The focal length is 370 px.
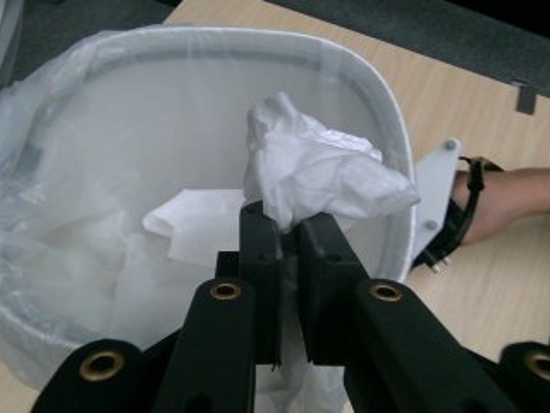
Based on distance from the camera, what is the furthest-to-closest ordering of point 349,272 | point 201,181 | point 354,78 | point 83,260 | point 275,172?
point 201,181, point 83,260, point 354,78, point 275,172, point 349,272

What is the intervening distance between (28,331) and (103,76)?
0.497ft

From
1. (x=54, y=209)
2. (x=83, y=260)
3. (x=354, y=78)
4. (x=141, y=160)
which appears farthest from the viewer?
(x=141, y=160)

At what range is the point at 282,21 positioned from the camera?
55.1 cm

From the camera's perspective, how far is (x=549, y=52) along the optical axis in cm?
137.4

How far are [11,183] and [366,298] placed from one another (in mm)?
176

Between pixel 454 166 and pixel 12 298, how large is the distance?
25.7 centimetres

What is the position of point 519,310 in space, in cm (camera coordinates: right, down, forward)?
(24.9, 10.6, 39.6)

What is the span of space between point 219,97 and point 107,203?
108 mm

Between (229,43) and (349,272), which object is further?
(229,43)

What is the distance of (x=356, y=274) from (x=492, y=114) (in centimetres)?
50.4

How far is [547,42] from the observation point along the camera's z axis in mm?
1393

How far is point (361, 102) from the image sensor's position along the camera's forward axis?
8.48 inches

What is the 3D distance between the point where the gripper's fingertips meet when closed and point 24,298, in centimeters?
11.8

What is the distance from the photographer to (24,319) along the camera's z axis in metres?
0.146

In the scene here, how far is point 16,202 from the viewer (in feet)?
0.564

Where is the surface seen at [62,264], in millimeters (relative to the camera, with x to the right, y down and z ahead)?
(-127, 34, 214)

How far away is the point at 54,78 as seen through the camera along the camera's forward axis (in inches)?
7.72

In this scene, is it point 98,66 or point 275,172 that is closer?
point 275,172

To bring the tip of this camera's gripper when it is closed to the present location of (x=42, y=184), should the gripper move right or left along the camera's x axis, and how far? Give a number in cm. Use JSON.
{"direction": "left", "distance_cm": 12.2}

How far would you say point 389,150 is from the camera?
194 mm

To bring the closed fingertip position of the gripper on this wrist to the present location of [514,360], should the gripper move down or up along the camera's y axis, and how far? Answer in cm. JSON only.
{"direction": "down", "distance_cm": 1.6}

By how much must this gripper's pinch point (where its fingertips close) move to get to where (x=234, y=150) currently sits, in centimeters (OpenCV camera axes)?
(-3.2, -4.9, 16.6)

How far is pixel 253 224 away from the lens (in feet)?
0.311

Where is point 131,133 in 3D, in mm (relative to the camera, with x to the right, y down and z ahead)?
(-101, -51, 255)

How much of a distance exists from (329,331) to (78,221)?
187 millimetres
